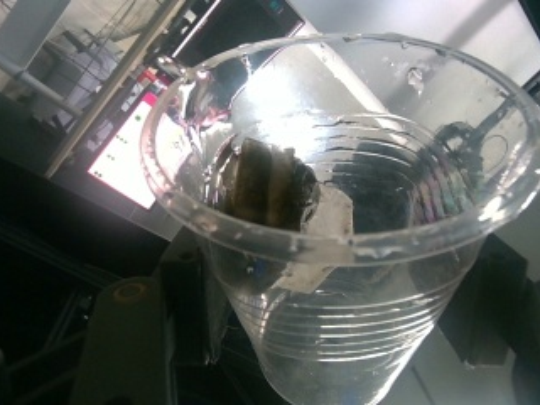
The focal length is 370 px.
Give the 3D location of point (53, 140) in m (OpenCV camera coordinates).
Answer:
(-0.982, -0.281, 1.723)

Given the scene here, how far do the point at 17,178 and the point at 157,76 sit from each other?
0.720m

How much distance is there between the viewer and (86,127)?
147.9cm

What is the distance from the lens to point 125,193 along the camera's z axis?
6.040 feet

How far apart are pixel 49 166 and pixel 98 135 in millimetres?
343

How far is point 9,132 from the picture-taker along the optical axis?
5.237 ft

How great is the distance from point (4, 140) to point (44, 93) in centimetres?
32.3

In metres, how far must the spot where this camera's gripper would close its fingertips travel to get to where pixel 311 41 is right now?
0.054

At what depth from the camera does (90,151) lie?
1.800m

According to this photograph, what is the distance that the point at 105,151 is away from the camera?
1.813m

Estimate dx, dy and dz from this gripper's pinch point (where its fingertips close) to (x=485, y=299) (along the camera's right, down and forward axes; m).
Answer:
(0.029, 0.014, -0.039)

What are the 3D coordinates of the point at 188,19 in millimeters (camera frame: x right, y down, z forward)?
(-365, -824, 1668)

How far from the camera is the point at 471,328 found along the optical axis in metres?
0.076

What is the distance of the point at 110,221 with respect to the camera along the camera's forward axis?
153.3cm

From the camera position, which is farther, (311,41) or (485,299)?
(311,41)

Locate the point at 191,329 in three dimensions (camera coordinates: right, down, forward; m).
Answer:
(-0.017, 0.027, 0.079)

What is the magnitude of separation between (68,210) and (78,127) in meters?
0.329

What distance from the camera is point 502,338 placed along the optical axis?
0.075m

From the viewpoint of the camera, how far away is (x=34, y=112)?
1.798 m

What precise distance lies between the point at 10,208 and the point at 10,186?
87 mm

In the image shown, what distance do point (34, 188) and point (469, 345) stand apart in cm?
168.5
